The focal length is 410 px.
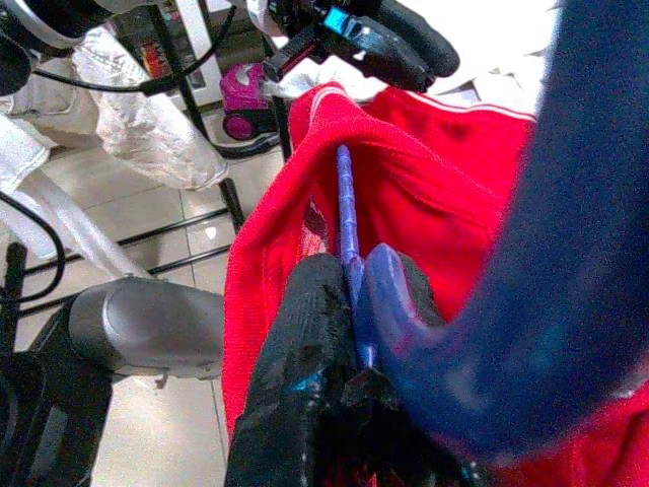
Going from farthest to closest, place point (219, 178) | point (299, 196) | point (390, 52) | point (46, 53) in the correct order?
point (219, 178) > point (46, 53) > point (390, 52) > point (299, 196)

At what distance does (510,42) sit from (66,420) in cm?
45.5

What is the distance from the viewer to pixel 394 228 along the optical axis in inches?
5.66

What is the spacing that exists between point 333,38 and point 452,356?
0.22 metres

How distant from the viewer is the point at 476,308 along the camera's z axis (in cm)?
6.0

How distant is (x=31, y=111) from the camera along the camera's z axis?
2.360 ft

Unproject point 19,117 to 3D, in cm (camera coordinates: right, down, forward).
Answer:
(-54.7, -21.6, 73.0)

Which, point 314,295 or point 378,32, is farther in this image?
point 378,32

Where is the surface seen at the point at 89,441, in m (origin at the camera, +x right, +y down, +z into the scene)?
(-0.173, 0.149, 0.298)

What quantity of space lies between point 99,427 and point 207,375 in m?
0.13

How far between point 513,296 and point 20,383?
0.34 metres

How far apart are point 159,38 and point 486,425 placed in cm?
86.4

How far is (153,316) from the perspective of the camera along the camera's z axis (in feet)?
1.16

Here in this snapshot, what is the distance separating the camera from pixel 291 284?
0.256 feet

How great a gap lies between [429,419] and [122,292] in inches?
13.32

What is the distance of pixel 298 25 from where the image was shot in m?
0.25

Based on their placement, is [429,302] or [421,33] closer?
[429,302]

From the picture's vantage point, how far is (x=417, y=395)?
0.214 ft

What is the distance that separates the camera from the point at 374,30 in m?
0.22

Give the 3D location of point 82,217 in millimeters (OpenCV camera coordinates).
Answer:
(-557, -47, 936)

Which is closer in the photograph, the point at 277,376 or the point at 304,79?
the point at 277,376

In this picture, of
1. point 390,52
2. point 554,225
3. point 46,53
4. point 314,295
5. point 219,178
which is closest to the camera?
point 554,225

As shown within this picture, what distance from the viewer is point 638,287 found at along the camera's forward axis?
0.04m
